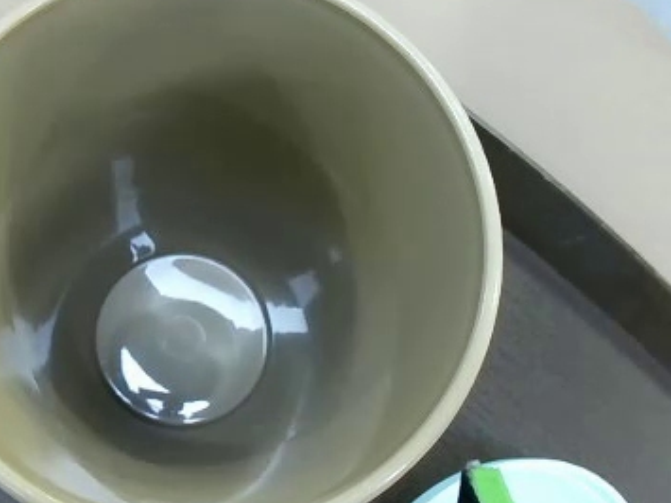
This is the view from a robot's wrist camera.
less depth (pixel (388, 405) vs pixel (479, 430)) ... pixel (388, 405)
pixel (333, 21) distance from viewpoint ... 10 cm
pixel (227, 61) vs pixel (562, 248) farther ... pixel (562, 248)
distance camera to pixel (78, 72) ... 10 cm
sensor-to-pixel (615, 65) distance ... 32 cm
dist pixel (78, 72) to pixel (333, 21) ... 4 cm
